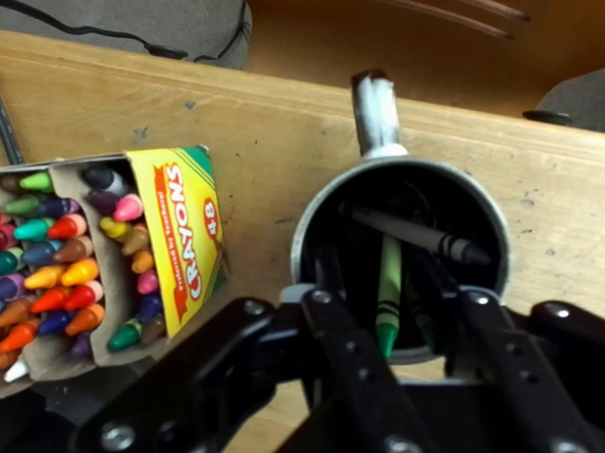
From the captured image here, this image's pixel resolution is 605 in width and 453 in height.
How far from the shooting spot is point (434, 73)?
527 millimetres

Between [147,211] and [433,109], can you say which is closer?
[147,211]

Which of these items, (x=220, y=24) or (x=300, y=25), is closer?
(x=300, y=25)

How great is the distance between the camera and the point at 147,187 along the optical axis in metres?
0.172

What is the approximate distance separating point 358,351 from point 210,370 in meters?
0.031

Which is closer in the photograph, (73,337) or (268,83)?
(73,337)

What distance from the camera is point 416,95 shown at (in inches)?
21.41

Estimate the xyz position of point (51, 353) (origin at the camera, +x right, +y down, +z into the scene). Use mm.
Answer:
(-88, 45, 159)

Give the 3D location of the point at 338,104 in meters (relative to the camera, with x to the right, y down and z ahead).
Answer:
(0.018, -0.063, 0.238)

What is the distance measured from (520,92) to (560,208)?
0.332 metres

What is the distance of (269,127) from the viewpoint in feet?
0.791

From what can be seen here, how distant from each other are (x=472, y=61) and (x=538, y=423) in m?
0.488

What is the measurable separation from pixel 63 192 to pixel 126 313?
2.05 inches

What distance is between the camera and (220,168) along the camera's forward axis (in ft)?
0.813

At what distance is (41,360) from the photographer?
0.157 m

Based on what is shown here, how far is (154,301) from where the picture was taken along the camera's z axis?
171 mm

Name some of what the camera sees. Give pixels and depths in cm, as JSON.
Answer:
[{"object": "box", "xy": [188, 230], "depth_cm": 20.4}]

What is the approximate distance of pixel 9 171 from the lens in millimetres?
141
